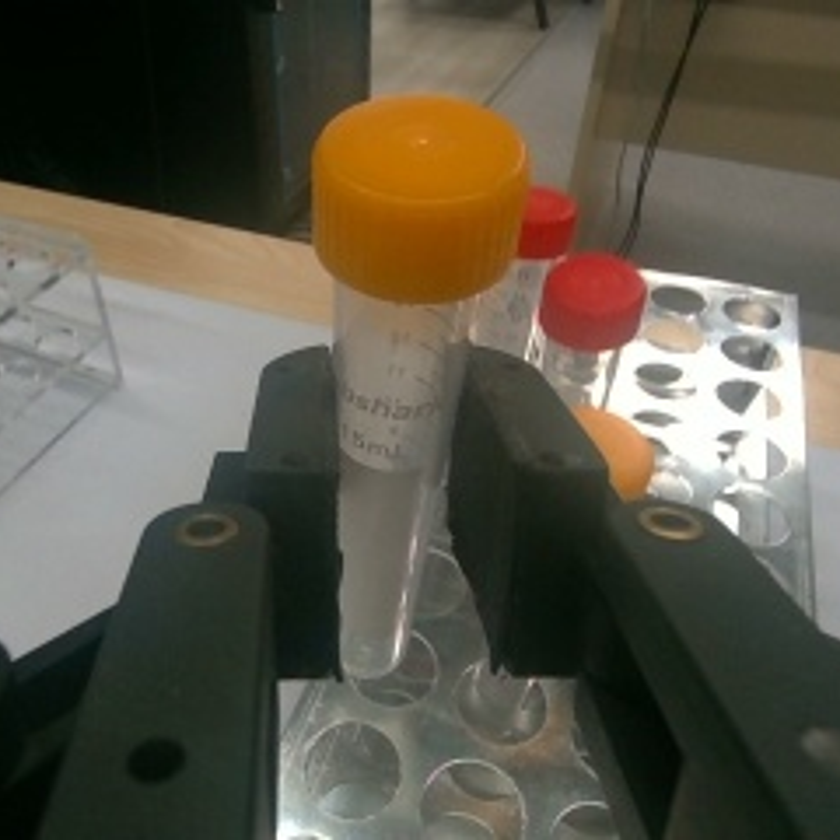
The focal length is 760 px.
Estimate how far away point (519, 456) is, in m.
0.076
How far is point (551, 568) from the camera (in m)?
0.078
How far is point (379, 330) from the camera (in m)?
0.074
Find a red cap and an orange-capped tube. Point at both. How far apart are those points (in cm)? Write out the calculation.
Red cap: pixel (593, 292), depth: about 15.6 cm
Orange-capped tube: pixel (418, 155), depth: about 6.3 cm
Difference across the image: about 4.6 cm
Depth difference = 15.6 - 6.3 = 9.3 cm
Straight-line distance = sqrt(difference across the image^2 + depth difference^2) = sqrt(4.6^2 + 9.3^2) = 10.4 cm
